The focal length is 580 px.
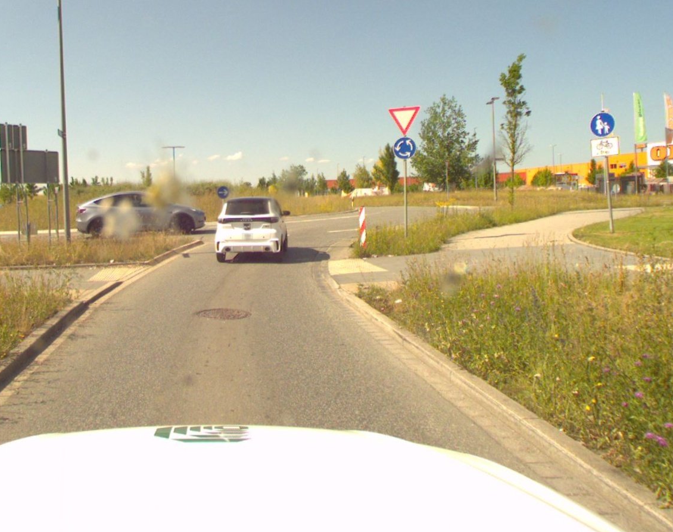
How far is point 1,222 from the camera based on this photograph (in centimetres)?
2645

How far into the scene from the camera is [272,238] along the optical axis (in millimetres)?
12846

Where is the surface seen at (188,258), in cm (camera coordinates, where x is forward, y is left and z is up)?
(1346, 357, 13)

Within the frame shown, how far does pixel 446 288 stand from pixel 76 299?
4.87m

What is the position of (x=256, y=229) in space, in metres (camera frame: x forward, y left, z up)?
(12.85, 1.83, 0.79)

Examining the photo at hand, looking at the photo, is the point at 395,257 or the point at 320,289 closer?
the point at 320,289

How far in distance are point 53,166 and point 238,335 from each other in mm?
11179

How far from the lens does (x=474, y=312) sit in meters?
5.57

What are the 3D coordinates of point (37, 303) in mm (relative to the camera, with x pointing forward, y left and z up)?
(6626, 3710, -507)

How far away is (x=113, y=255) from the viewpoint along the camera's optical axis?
1236 cm

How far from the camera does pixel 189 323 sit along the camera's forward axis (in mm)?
6876

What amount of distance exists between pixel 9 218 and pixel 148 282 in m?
21.8

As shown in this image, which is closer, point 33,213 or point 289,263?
point 289,263

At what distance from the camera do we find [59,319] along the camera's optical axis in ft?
21.5

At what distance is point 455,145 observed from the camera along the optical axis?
218 ft

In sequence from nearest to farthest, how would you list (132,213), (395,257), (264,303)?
(264,303)
(395,257)
(132,213)

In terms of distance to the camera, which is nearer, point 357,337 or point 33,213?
point 357,337

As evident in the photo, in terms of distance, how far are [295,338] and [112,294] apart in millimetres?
3869

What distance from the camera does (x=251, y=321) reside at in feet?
23.5

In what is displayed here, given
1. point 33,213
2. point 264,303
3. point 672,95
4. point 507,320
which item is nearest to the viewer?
point 507,320

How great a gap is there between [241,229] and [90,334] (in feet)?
22.5

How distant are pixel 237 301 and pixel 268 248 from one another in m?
4.49

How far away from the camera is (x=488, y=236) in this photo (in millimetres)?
16962
